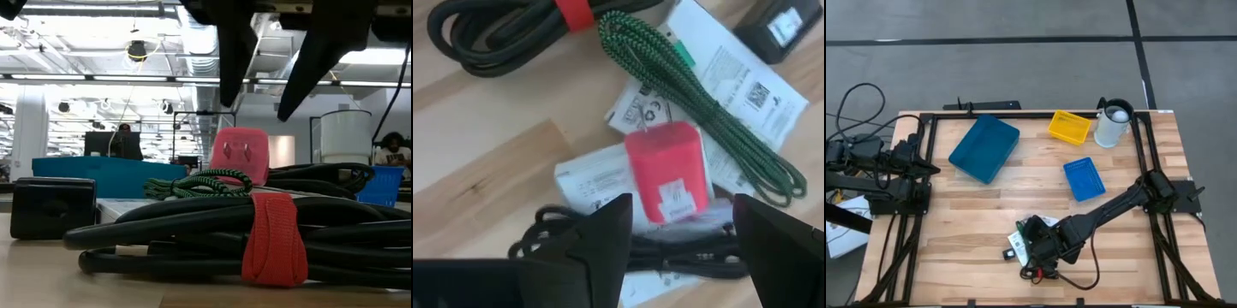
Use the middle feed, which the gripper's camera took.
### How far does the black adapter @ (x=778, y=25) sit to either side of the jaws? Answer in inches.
2.2 inches right

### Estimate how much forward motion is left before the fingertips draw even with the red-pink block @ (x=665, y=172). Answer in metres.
0.016 metres

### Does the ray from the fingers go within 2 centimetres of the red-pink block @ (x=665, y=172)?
yes

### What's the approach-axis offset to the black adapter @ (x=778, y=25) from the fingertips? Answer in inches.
3.0 inches

